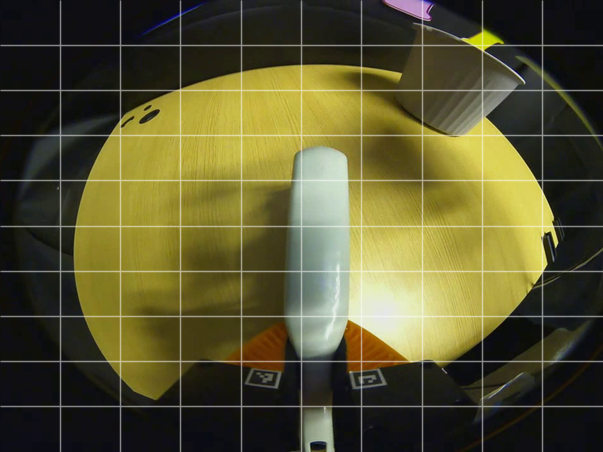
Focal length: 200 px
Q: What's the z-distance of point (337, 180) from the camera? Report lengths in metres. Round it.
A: Approx. 0.11 m
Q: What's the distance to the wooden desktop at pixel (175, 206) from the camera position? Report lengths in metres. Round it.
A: Approx. 0.19 m
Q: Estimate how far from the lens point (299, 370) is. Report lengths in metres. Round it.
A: Approx. 0.09 m
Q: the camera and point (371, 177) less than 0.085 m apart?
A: Nope
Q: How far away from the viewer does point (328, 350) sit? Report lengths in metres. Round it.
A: Approx. 0.09 m
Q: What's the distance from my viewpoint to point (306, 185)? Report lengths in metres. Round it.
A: Approx. 0.11 m
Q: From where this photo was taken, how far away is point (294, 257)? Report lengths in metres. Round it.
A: Approx. 0.10 m
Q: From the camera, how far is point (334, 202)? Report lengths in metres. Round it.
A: Approx. 0.11 m
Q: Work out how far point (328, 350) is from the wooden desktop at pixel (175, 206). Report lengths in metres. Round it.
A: Approx. 0.21 m
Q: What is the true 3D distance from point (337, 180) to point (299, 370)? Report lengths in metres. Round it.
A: Approx. 0.13 m
